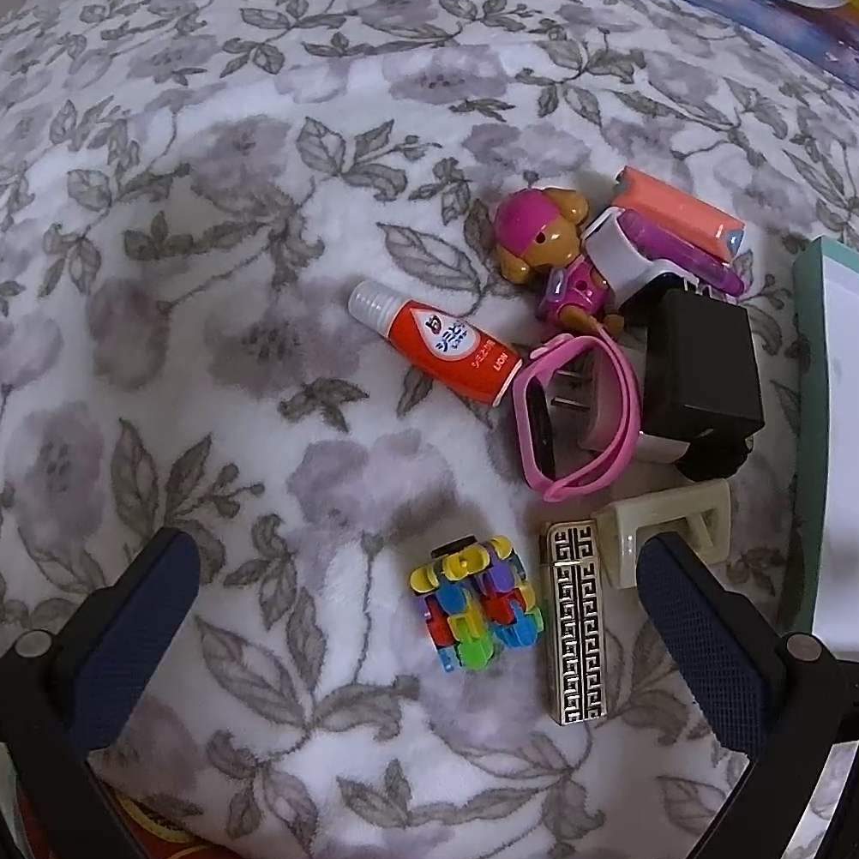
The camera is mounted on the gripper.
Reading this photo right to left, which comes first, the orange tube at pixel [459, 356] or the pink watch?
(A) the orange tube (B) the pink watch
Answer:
(B)
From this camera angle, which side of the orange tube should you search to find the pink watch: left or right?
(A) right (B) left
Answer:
(A)
